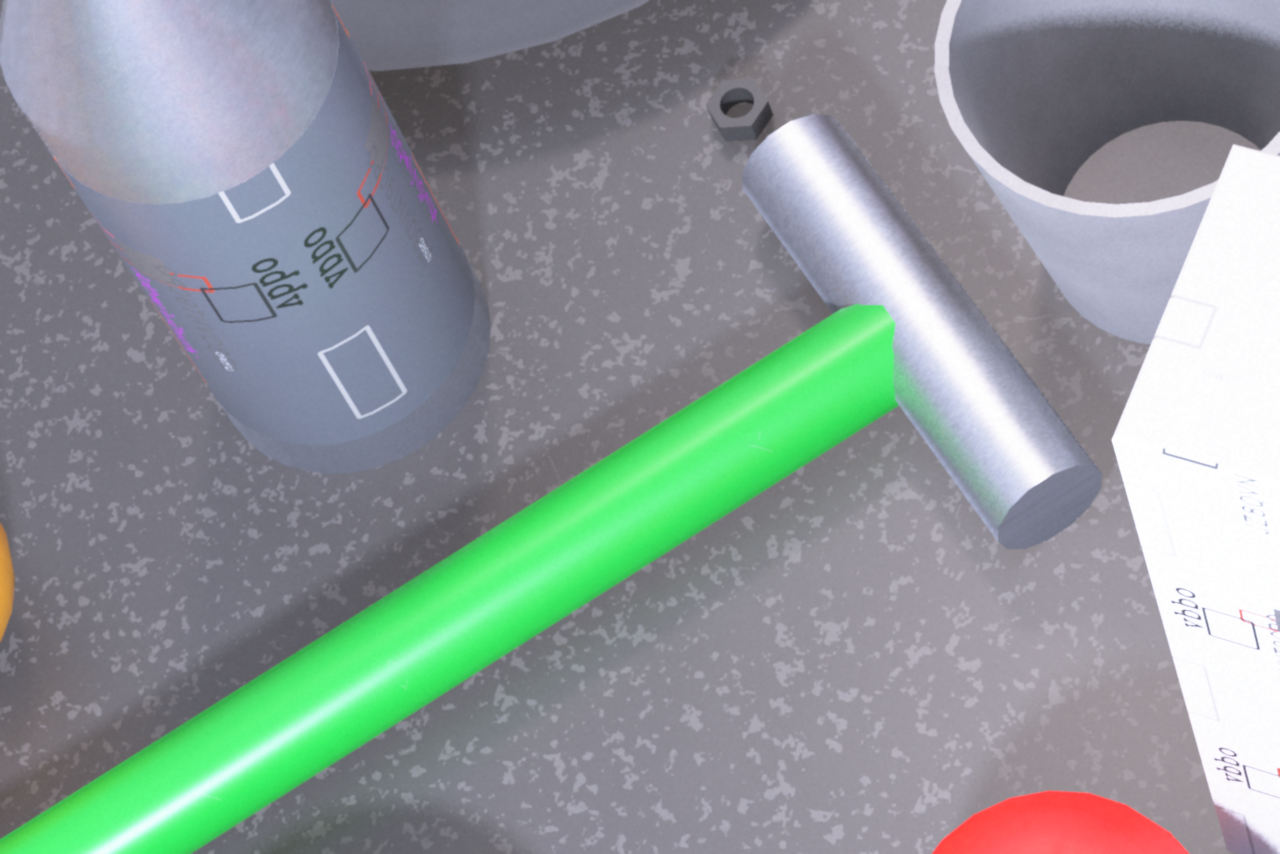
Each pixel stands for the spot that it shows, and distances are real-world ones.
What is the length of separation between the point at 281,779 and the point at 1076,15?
24.1 cm

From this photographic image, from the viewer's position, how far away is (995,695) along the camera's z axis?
36.56 inches

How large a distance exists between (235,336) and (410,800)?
109 millimetres

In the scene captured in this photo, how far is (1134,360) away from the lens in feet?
3.141

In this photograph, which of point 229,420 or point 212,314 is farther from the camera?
point 229,420

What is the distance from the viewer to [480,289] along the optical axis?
99.6cm

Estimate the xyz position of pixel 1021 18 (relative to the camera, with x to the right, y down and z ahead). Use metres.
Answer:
(0.083, -0.089, 0.935)

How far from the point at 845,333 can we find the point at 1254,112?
0.105 m

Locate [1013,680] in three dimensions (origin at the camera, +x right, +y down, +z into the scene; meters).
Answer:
(0.080, 0.055, 0.929)

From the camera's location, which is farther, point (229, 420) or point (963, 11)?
point (229, 420)

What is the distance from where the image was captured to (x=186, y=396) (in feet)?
3.307

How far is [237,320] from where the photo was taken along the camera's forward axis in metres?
0.924

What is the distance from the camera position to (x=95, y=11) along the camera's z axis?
842 mm

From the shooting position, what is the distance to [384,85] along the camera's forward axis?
40.75 inches

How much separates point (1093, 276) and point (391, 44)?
19.0 centimetres

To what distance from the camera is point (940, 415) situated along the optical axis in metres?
0.935

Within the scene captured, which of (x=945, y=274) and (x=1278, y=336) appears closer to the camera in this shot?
(x=1278, y=336)
